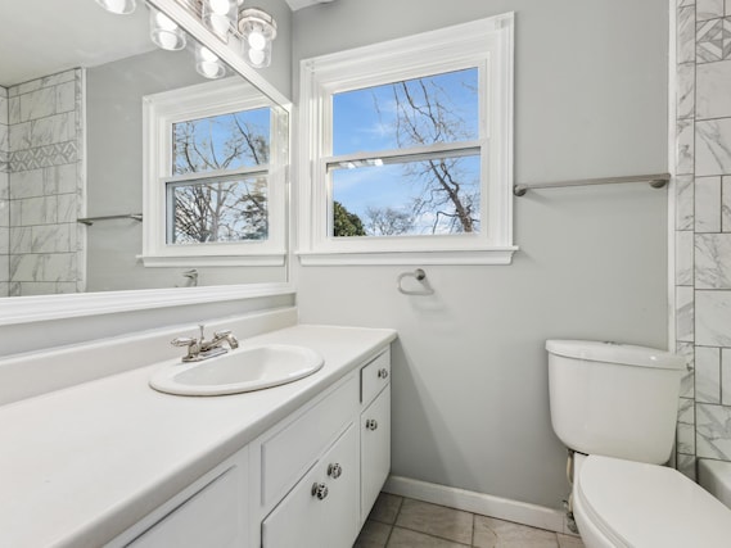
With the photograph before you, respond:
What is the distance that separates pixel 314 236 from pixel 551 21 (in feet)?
4.51

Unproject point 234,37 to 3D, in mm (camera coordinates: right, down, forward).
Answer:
(-542, -976, 1481)

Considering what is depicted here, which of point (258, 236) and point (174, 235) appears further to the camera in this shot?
point (258, 236)

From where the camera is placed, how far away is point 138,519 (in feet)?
1.51

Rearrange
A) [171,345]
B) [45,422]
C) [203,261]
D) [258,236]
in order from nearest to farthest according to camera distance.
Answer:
[45,422] → [171,345] → [203,261] → [258,236]

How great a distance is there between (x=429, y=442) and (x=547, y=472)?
0.49 metres

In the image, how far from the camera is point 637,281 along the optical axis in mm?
1380

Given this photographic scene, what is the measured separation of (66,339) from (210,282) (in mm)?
532

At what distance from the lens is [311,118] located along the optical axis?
185cm

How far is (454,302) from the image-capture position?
5.27ft

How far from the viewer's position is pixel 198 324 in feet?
4.22

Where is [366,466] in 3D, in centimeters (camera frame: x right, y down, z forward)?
(0, 72, 134)

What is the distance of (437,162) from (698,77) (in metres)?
0.96

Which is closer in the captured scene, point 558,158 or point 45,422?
point 45,422

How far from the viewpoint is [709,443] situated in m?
1.31

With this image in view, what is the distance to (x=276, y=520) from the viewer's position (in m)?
0.79

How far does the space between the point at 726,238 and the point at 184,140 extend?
1974 mm

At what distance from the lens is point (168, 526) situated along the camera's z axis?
0.53 meters

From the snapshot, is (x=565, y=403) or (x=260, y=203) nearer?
(x=565, y=403)

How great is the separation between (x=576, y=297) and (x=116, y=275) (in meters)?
1.63

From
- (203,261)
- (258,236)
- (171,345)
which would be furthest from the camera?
(258,236)

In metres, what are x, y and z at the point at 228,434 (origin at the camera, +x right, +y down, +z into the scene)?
(-0.24, 0.28, 0.63)

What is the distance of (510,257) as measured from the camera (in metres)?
1.51
